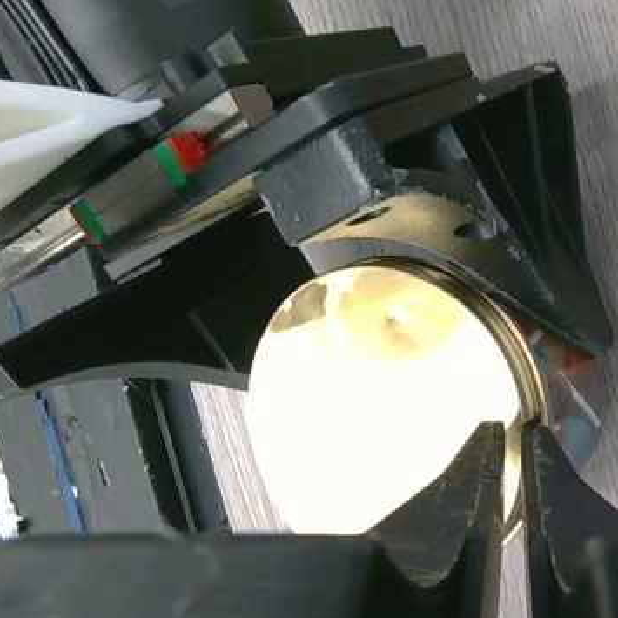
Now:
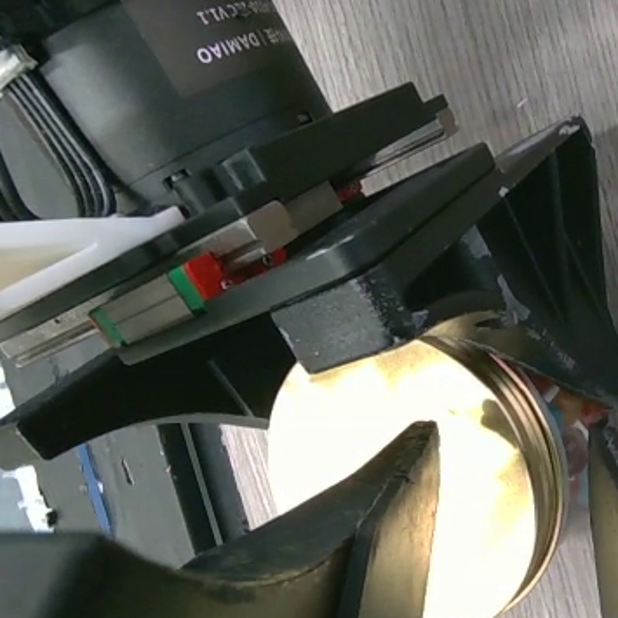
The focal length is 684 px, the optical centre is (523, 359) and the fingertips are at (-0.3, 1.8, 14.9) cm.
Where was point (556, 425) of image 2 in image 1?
[541, 366]
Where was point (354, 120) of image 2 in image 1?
[334, 43]
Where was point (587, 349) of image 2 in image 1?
[567, 292]
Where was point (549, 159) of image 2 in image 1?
[525, 88]
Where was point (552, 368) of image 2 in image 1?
[533, 300]
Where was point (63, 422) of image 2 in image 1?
[41, 353]
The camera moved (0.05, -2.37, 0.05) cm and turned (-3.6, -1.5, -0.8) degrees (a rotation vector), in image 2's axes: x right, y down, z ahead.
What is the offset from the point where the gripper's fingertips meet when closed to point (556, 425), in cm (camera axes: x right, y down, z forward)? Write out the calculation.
Match in image 1: (541, 366)
Lens distortion: small
With the camera's turn undone = (541, 366) rotated by (3.6, 1.5, 0.8) degrees = (559, 323)
Shift in y = 323 - 425 = -102 px
Pixels from centre = 323 - 359 = -36 px
Depth = (focal length * move down - pixels from centre * move ahead) / shift = (684 * (-2.37) - (-36) * 0.05) / (-102) = (-1621.08 - (-1.8)) / (-102) = -1619.28 / (-102) = 15.9 cm
Right of the camera = (x - centre x) * depth / focal length = (556 - 523) * 15.9 / 684 = 0.8 cm
Down from the camera = (y - centre y) * depth / focal length = (425 - 359) * 15.9 / 684 = 1.5 cm
Offset = (right, down, depth) - fingertips = (0.8, 1.5, 15.9) - (-0.3, 1.8, 14.9) = (1.1, -0.3, 1.0) cm
Between the fingers? maybe
